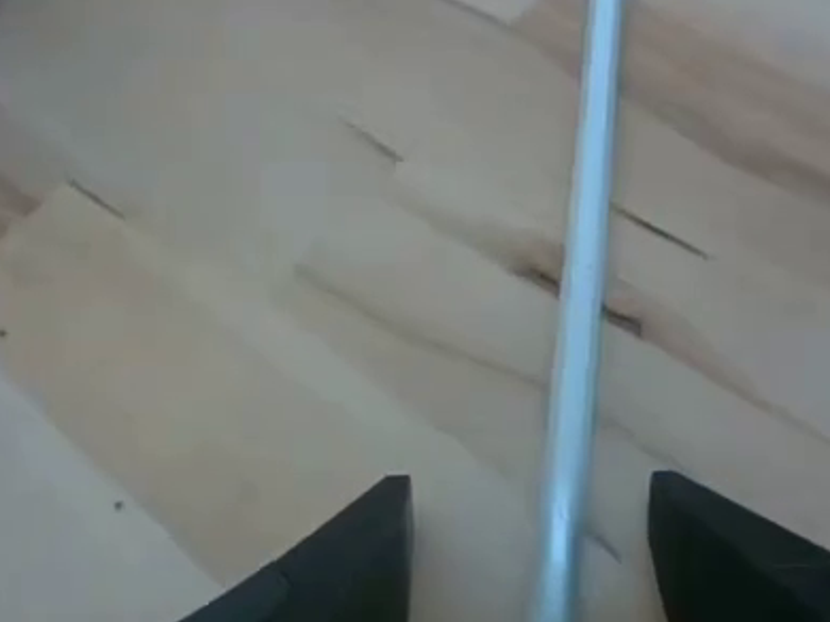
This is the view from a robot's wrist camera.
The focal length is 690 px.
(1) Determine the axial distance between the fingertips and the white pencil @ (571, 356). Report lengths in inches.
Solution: About 0.8 inches along the axis.
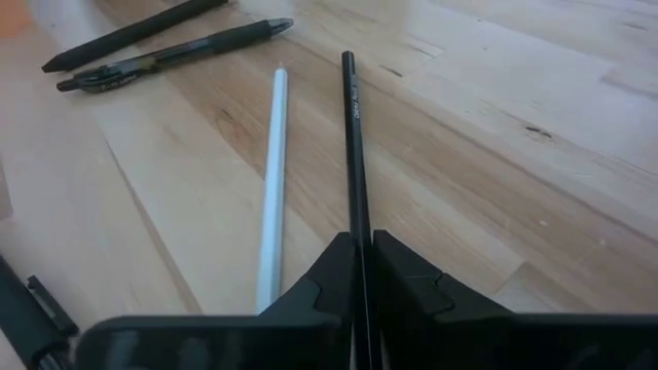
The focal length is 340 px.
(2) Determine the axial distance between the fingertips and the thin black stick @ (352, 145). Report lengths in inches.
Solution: About 1.7 inches along the axis.
